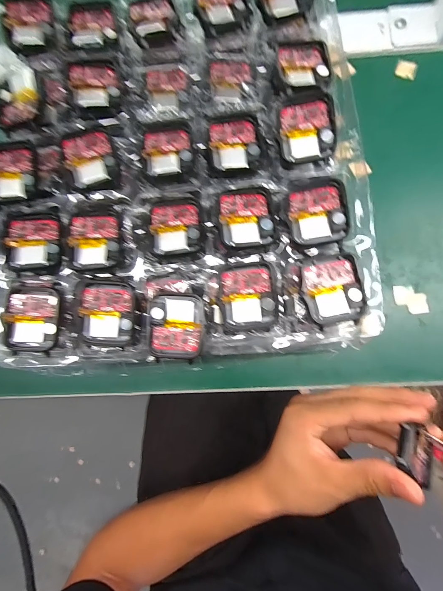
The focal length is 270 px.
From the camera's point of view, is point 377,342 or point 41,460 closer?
point 377,342

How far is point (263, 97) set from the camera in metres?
0.209

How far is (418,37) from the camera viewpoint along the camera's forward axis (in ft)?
0.887

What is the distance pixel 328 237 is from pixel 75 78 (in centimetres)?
21.1

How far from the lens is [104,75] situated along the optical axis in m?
0.209

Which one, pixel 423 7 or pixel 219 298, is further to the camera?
pixel 423 7

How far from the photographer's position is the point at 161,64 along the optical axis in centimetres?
22.2

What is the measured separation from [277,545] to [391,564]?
0.142 metres

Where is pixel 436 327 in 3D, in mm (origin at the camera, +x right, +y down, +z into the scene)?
(174, 27, 227)

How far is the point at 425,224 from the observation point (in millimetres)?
244

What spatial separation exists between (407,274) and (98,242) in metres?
0.246

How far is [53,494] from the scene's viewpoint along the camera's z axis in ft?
2.592

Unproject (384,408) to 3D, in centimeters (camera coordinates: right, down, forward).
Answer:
(11.0, 7.7, 18.4)

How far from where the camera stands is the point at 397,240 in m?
0.240

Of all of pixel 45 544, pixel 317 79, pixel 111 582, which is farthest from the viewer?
pixel 45 544

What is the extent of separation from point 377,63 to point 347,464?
345 mm

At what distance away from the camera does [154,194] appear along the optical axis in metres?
0.195

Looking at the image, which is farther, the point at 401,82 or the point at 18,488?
the point at 18,488

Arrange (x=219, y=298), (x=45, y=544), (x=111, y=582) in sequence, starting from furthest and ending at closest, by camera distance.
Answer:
(x=45, y=544)
(x=111, y=582)
(x=219, y=298)

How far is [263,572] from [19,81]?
49.6 cm

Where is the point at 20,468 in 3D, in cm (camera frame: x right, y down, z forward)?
(-64.7, 55.7, 82.0)

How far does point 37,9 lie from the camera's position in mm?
217

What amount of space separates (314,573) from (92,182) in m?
0.415
